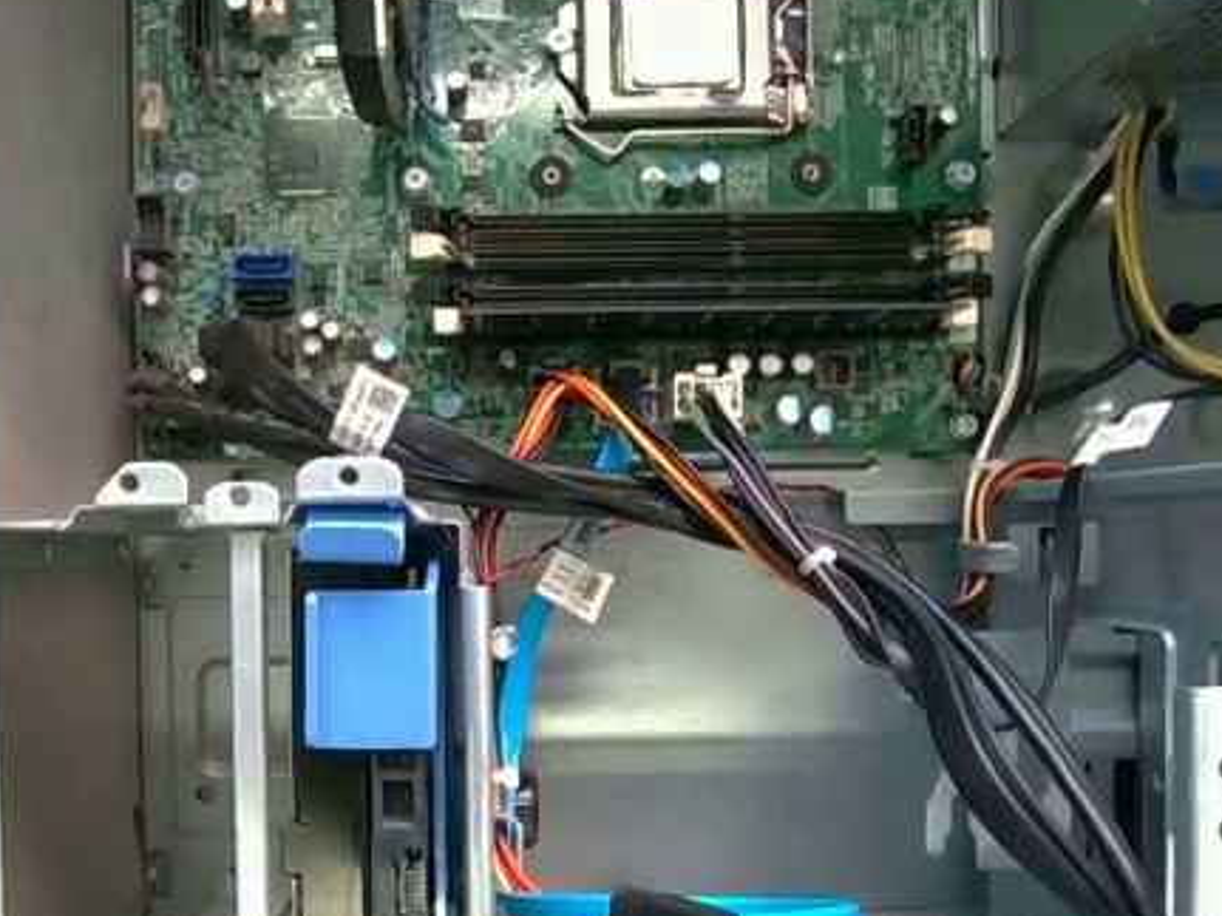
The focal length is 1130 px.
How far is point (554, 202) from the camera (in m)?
0.325
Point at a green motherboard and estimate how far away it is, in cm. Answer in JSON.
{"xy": [256, 160], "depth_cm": 32.5}
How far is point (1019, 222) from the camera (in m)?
0.334
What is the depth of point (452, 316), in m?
0.304
